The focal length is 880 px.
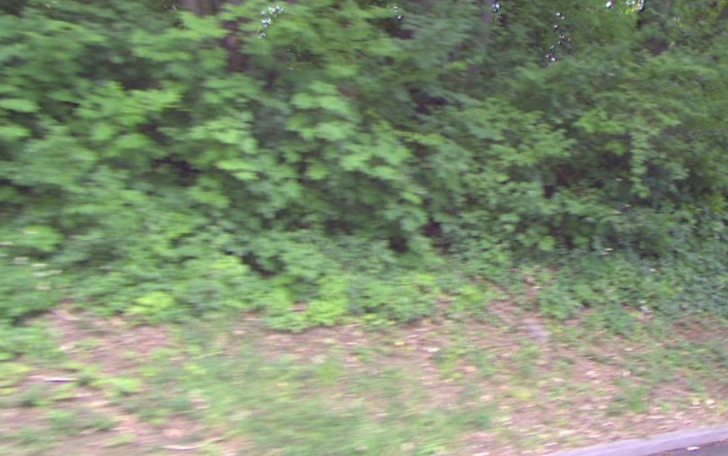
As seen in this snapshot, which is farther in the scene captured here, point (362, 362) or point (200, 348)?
point (362, 362)

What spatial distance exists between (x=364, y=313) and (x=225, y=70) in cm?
253

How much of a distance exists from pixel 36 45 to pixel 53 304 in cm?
211

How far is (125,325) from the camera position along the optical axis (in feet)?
18.3

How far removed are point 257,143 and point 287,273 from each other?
1.02m

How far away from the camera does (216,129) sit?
20.6 feet

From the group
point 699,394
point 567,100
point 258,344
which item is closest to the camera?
point 258,344

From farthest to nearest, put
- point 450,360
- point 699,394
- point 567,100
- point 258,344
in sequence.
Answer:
point 567,100 → point 699,394 → point 450,360 → point 258,344

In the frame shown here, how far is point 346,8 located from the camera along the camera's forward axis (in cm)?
658

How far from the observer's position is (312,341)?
6.18 m

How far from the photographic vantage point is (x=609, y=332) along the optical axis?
25.0 feet

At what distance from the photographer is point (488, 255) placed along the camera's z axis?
824 centimetres

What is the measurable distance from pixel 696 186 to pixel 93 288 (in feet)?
26.1

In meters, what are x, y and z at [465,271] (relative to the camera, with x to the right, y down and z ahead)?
(0.90, 0.37, 8.02)

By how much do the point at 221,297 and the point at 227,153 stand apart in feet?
3.30

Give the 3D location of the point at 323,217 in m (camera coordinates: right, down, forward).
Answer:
(-0.36, -0.09, 7.60)

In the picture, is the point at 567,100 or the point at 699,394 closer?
the point at 699,394

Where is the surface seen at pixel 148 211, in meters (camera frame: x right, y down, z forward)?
(-1.56, -0.11, 6.23)

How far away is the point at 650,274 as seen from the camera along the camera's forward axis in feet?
28.7

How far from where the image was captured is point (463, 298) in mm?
7386

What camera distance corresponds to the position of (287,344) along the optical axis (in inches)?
232

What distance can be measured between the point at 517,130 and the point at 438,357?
311cm

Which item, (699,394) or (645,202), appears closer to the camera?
(699,394)
